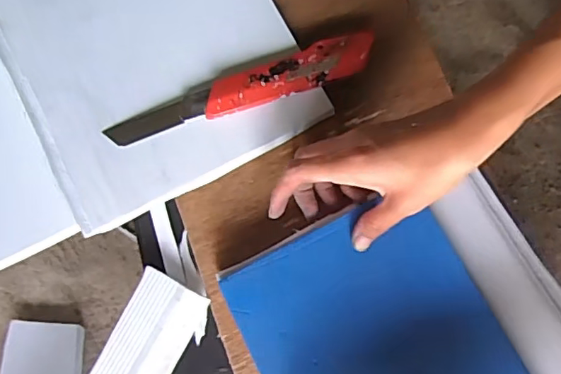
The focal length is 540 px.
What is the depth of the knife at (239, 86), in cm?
40.3
